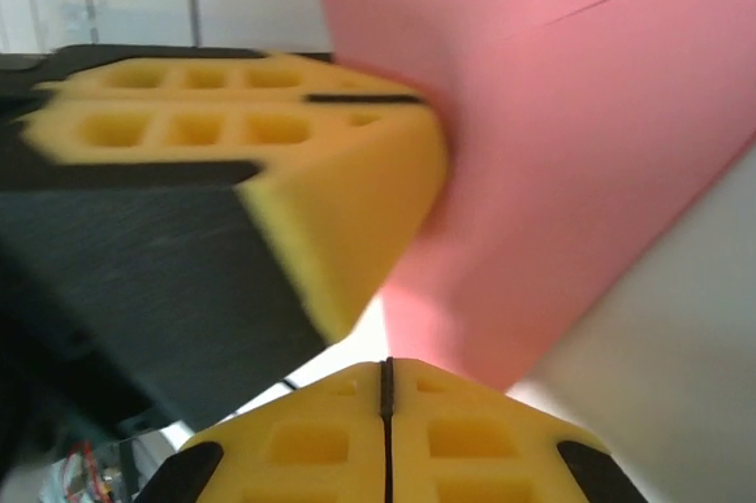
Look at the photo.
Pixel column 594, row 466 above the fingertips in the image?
no
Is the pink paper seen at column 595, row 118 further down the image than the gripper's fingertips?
no
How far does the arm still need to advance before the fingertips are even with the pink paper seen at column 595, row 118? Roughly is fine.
7 mm
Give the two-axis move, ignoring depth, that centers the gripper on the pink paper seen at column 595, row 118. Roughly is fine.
31 mm to the right, 49 mm up
